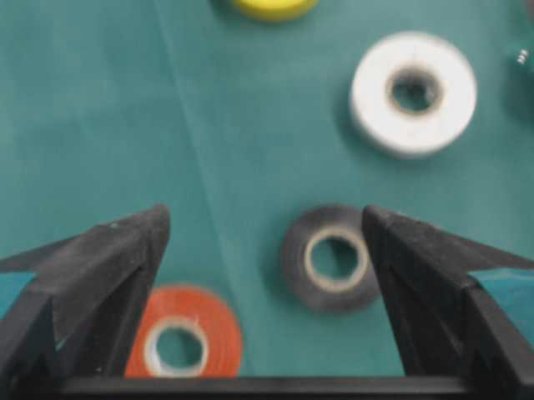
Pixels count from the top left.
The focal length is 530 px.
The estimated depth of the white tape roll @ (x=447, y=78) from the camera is 13.1 in.
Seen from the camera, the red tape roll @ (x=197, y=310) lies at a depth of 12.2 in.
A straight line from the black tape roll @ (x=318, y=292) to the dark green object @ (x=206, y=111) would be 5.4 in long.
